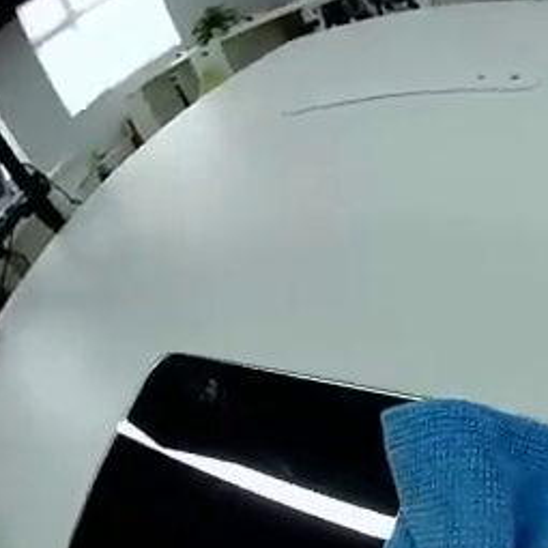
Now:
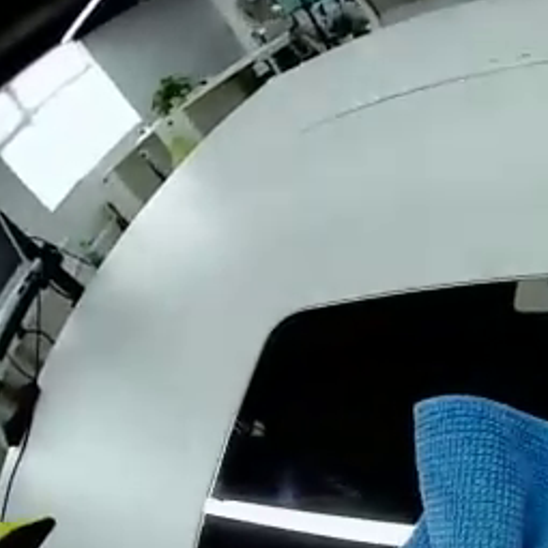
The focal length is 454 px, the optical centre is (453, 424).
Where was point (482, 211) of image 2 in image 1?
[382, 278]
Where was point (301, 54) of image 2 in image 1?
[352, 11]
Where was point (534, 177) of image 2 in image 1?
[452, 244]
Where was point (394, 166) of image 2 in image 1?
[333, 191]
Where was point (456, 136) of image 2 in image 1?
[406, 168]
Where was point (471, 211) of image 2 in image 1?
[373, 274]
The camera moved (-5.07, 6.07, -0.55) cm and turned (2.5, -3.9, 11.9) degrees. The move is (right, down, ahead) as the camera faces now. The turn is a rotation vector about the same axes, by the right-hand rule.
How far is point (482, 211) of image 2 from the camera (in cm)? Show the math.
In image 1: (382, 278)
Lens distortion: too large to triangulate
Depth by eye: about 23.2 cm
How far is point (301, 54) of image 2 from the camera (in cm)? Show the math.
In image 1: (352, 11)
Lens distortion: too large to triangulate
Depth by eye: about 266.3 cm
